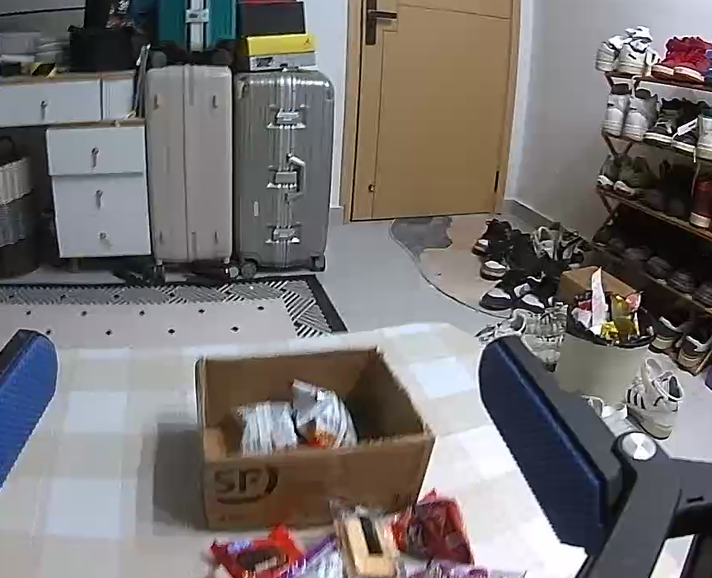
The spot at pixel (317,25): more than 0.89 m from the lens or not? yep
Distance of the spot at pixel (249,529) relative to the spot at pixel (367,55)? Report lengths in m. No need to be exact. 2.2 m
Range to the spot at pixel (162,127)? Report lengths in m. No need to be exact. 1.7 m
What's the z-distance of the spot at pixel (249,529) from the camera? Report lengths in m. No need to be exact. 0.5 m
